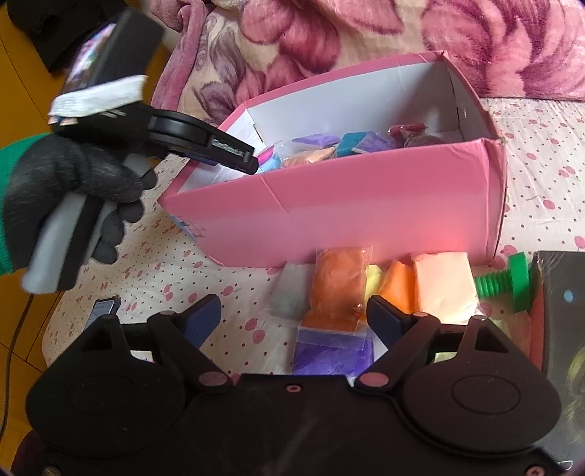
- i need the depth for the purple bag at pixel (x=329, y=355)
[cm] No need to be exact. Answer in a sentence.
- The camera is separated from the purple bag at pixel (x=329, y=355) by 16 cm.
- Estimate, in the real 3D scene, the distance from the orange clay bag at pixel (x=338, y=289) to the peach block at pixel (x=444, y=282). [cm] No need to be exact. Answer in a sentence.
- The distance separating the orange clay bag at pixel (x=338, y=289) and the peach block at pixel (x=444, y=282) is roughly 7 cm.
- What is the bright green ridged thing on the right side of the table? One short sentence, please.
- It looks like a green plastic bolt with a threaded shaft.
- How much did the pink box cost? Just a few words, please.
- Can't tell from the photo.
- What's the depth to the green plastic bolt at pixel (x=506, y=284) (cm)? No need to be exact. Answer in a sentence.
- The green plastic bolt at pixel (x=506, y=284) is at a depth of 13 cm.
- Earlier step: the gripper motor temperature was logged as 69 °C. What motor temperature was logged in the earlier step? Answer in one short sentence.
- The logged gripper motor temperature was 69 °C.
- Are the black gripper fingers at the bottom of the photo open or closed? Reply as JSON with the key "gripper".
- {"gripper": "open"}
